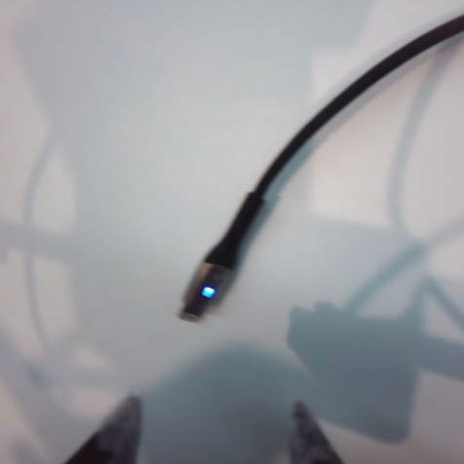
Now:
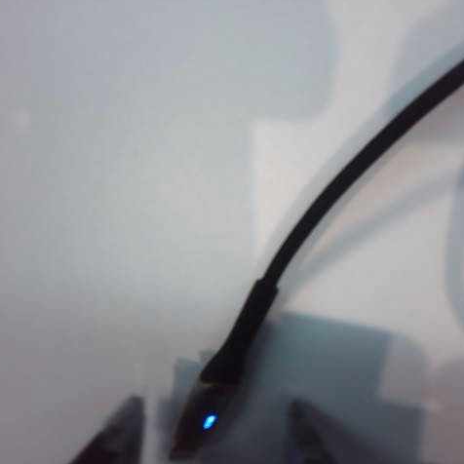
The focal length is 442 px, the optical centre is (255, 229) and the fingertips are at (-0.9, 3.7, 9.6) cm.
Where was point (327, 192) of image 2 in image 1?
[302, 132]
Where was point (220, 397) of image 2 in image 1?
[217, 275]
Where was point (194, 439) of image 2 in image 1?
[198, 305]
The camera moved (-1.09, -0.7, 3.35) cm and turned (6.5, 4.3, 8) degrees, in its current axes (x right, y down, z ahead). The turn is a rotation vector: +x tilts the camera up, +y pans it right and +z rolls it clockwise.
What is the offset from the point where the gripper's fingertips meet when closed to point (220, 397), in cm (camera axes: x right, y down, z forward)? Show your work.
In image 1: (217, 275)
Lens distortion: small
Without the rotation = (217, 275) rotated by (-6.5, -4.3, -8) degrees = (193, 334)
Parallax in y = 334 - 397 = -63 px
Pixels from centre = 334 - 229 = 105 px
Depth = (focal length * move down - pixels from centre * move ahead) / parallax = (442 * (-0.7) - 105 * 3.35) / (-63) = (-309.4 - 351.75) / (-63) = -661.15 / (-63) = 10.5 cm
Right of the camera = (x - centre x) * depth / focal length = (220 - 255) * 10.5 / 442 = -0.8 cm
Down from the camera = (y - centre y) * depth / focal length = (397 - 229) * 10.5 / 442 = 4.0 cm
Offset = (right, down, depth) - fingertips = (-0.8, 4.0, 10.5) - (-0.9, 3.7, 9.6) = (0.1, 0.3, 0.9) cm
Would the fingertips close on that exact spot? maybe
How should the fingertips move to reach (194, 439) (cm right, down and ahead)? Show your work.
In image 1: (198, 305)
Lens distortion: small
Without the rotation = (198, 305) rotated by (-6.5, -4.3, -8) degrees = (177, 369)
Parallax in y = 369 - 439 = -70 px
Pixels from centre = 369 - 229 = 140 px
Depth = (focal length * move down - pixels from centre * move ahead) / parallax = (442 * (-0.7) - 140 * 3.35) / (-70) = (-309.4 - 469) / (-70) = -778.4 / (-70) = 11.1 cm
Right of the camera = (x - centre x) * depth / focal length = (194 - 255) * 11.1 / 442 = -1.5 cm
Down from the camera = (y - centre y) * depth / focal length = (439 - 229) * 11.1 / 442 = 5.3 cm
Offset = (right, down, depth) - fingertips = (-1.5, 5.3, 11.1) - (-0.9, 3.7, 9.6) = (-0.6, 1.6, 1.5) cm
Would the fingertips close on that exact spot? no
